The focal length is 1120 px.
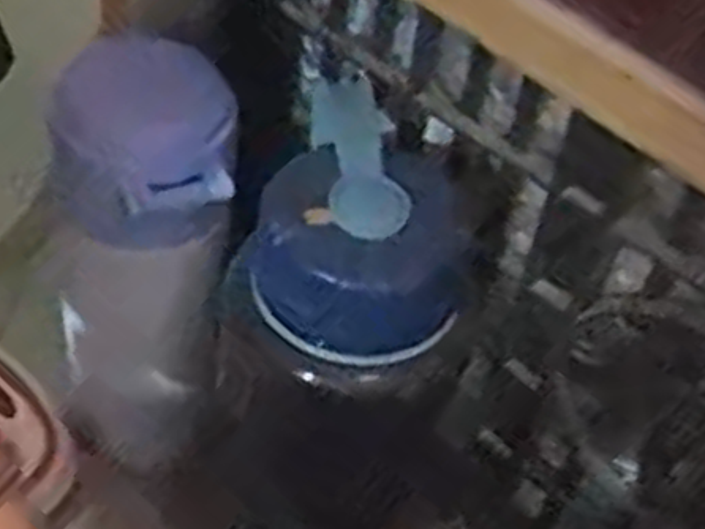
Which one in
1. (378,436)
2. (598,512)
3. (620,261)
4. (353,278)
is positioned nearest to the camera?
(353,278)

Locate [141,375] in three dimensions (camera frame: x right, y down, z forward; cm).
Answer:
(-9.1, 4.8, 47.8)

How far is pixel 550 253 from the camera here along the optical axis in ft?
1.333

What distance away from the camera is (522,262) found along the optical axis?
1.368ft

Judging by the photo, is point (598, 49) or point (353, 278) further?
point (353, 278)

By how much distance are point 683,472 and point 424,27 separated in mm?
189

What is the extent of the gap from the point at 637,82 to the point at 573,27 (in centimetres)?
2.2

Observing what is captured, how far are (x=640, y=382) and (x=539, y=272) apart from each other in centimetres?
5.3

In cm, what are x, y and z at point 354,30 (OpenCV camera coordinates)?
(0.1, -8.8, 41.7)

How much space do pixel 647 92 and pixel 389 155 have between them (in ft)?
0.400

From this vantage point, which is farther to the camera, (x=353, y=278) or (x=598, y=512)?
(x=598, y=512)

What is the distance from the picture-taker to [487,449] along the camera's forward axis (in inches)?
19.04

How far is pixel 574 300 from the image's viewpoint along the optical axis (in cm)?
41.0

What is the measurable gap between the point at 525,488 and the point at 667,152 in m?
0.240

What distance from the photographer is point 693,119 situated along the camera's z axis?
10.42 inches

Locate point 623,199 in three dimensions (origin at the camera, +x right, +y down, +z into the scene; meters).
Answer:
(0.088, -0.021, 0.369)

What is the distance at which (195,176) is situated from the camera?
0.404m

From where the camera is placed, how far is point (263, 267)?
14.10 inches

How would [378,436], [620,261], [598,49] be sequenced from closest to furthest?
[598,49], [620,261], [378,436]

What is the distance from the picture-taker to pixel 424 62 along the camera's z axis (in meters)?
0.400

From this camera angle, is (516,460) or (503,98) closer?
(503,98)

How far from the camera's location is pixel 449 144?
0.425 m

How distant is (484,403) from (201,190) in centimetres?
15.5
